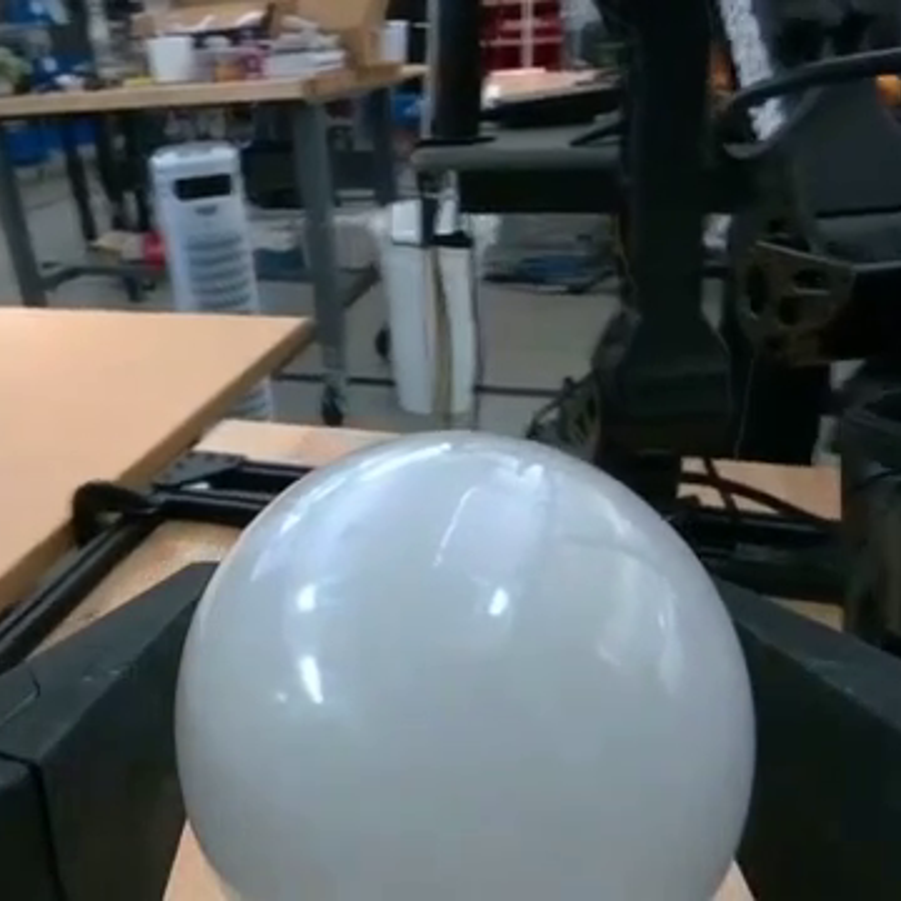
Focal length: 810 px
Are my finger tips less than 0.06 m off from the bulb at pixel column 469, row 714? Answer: Yes
